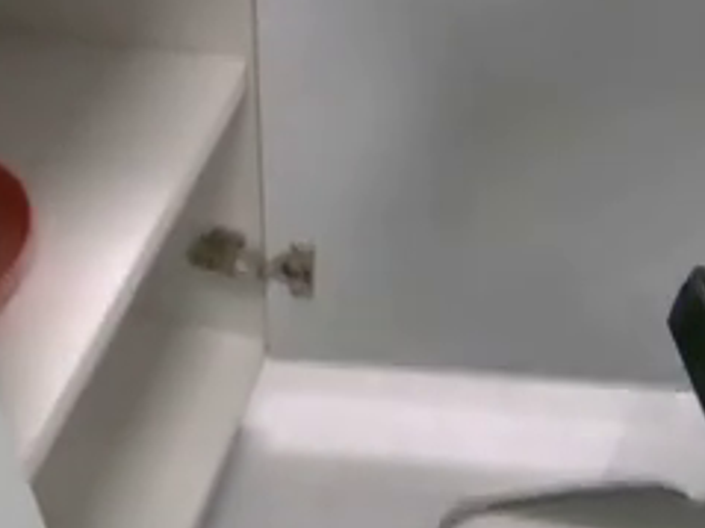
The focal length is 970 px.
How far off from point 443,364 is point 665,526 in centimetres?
27.8

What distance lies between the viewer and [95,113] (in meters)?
0.614

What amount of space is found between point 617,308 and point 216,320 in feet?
1.079

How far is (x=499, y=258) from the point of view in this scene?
0.760 m

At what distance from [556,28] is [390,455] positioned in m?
0.440

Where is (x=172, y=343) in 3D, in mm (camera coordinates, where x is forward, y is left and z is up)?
(838, 159, -71)

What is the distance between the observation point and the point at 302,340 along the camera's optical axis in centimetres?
83.2

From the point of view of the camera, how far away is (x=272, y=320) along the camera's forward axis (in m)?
0.817

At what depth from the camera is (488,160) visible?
70.6cm

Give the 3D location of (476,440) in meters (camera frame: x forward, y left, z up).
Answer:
(0.937, -0.119, -0.172)

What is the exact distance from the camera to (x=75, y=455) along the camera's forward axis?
744 millimetres

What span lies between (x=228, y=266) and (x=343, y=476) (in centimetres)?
24.8

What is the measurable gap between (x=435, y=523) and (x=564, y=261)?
0.272 meters

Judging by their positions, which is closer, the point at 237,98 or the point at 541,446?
the point at 237,98

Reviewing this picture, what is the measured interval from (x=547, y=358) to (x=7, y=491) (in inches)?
22.05

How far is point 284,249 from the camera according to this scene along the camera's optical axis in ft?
2.514

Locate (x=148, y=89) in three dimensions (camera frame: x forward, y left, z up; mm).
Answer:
(637, 134, 113)

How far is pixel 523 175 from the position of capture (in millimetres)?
712

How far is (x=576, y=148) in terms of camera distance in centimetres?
69.6

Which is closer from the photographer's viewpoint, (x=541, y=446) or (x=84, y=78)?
(x=84, y=78)
